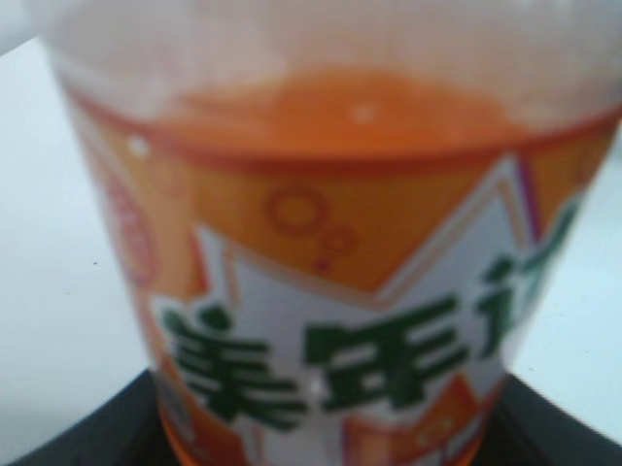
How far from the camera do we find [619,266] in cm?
23.9

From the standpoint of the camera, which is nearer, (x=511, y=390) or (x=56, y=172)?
(x=511, y=390)

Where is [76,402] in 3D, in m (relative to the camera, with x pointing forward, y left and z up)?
(0.184, 0.090, -0.071)

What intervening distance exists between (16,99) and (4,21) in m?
0.07

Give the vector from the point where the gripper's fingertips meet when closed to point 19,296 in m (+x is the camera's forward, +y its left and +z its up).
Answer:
(0.102, 0.137, -0.001)

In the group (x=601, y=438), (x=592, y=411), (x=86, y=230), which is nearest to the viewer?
(x=601, y=438)

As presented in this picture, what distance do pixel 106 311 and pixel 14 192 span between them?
0.371 ft

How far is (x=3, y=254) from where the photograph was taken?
24.1 centimetres

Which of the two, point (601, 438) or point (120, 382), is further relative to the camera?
point (120, 382)

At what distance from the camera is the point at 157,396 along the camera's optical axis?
0.283 ft

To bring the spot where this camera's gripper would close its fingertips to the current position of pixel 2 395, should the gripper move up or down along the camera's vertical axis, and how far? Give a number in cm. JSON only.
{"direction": "down", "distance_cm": 3.4}

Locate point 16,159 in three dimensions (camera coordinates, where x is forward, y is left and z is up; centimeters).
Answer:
(29.7, 18.2, 3.5)

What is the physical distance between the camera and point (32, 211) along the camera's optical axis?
10.37 inches

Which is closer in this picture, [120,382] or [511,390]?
[511,390]

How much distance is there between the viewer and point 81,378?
192 mm

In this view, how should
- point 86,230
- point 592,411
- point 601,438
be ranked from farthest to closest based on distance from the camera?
1. point 86,230
2. point 592,411
3. point 601,438

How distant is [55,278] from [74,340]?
4.0cm

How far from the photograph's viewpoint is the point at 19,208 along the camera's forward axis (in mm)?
266

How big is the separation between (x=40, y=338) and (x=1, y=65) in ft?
0.90

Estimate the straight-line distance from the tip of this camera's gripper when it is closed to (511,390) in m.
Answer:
0.05

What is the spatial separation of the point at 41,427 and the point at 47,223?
116 millimetres

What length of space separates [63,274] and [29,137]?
0.433ft

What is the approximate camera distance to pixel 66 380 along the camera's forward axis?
191 mm

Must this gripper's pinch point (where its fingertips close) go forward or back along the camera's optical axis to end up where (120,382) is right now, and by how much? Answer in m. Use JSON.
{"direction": "forward", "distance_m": 0.071}

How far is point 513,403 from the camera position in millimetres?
81

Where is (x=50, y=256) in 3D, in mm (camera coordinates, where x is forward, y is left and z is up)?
(240, 130, -20)

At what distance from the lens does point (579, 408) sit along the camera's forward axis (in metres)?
0.18
